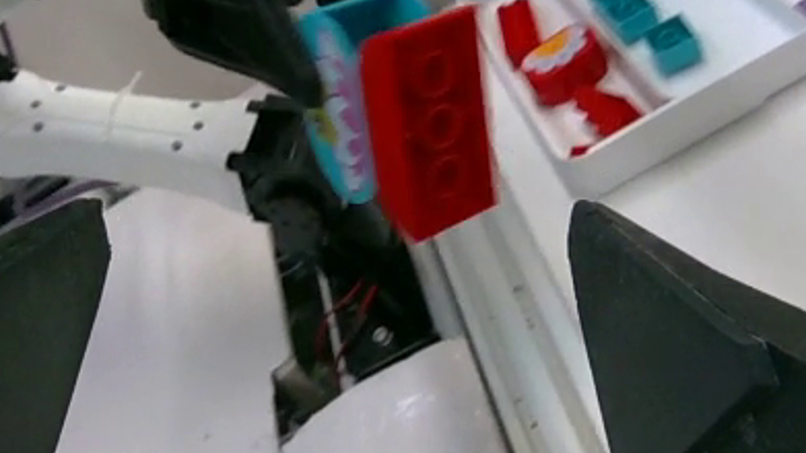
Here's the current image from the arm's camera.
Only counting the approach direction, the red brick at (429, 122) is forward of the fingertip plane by 5.9 cm.
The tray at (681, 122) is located 42.1 cm from the end effector's fingertips.
